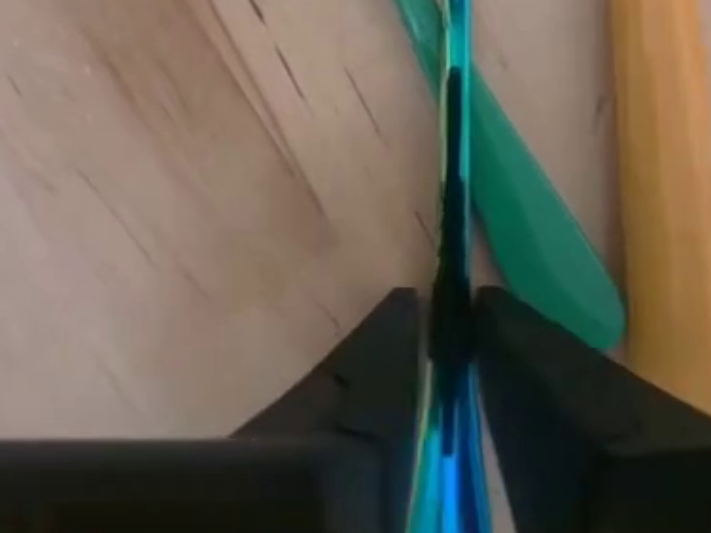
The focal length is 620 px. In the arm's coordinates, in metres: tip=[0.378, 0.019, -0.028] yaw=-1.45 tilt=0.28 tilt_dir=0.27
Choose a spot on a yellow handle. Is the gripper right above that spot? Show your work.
Yellow handle: pixel (674, 165)
Going straight down, the gripper lands at: (455, 312)
Offset right in the image ≈ 0.029 m
Offset up in the image ≈ 0.027 m
Image right, in the arm's axes = (cos(yaw), sin(yaw)) = (cos(-1.45), sin(-1.45)) = (0.121, -0.993)
Image up, in the arm's axes = (-sin(yaw), cos(yaw)) = (0.993, 0.121)
Move = offset right · image right + offset up · image up = 0.029 · (0.121, -0.993) + 0.027 · (0.993, 0.121) = (0.030, -0.026) m
Goal = tip + move = (0.378, 0.019) + (0.030, -0.026) = (0.408, -0.007) m
Length of the move = √(0.030² + (-0.026)²) = 0.040 m
Lined up (within 0.02 m)? 0.040 ≥ 0.02, so no
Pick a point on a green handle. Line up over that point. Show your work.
Green handle: pixel (526, 223)
Going straight down, the gripper lands at: (455, 312)
Offset right in the image ≈ 0.009 m
Offset up in the image ≈ 0.018 m
Image right, in the arm's axes = (cos(yaw), sin(yaw)) = (cos(-1.45), sin(-1.45)) = (0.121, -0.993)
Image up, in the arm's axes = (-sin(yaw), cos(yaw)) = (0.993, 0.121)
Move = offset right · image right + offset up · image up = 0.009 · (0.121, -0.993) + 0.018 · (0.993, 0.121) = (0.019, -0.007) m
Goal = tip + move = (0.378, 0.019) + (0.019, -0.007) = (0.397, 0.012) m
Length of the move = √(0.019² + (-0.007)²) = 0.02025 m
Lined up before moving (within 0.02 m)? 0.02025 ≥ 0.02, so no
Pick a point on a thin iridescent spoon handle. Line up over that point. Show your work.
Thin iridescent spoon handle: pixel (449, 148)
Going straight down, the gripper lands at: (455, 312)
Offset right in the image ≈ -0.002 m
Offset up in the image ≈ 0.030 m
Image right, in the arm's axes = (cos(yaw), sin(yaw)) = (cos(-1.45), sin(-1.45)) = (0.121, -0.993)
Image up, in the arm's axes = (-sin(yaw), cos(yaw)) = (0.993, 0.121)
Move = offset right · image right + offset up · image up = -0.002 · (0.121, -0.993) + 0.030 · (0.993, 0.121) = (0.030, 0.006) m
Goal = tip + move = (0.378, 0.019) + (0.030, 0.006) = (0.408, 0.025) m
Length of the move = √(0.030² + 0.006²) = 0.031 m
Lined up before moving (within 0.02 m)? 0.031 ≥ 0.02, so no
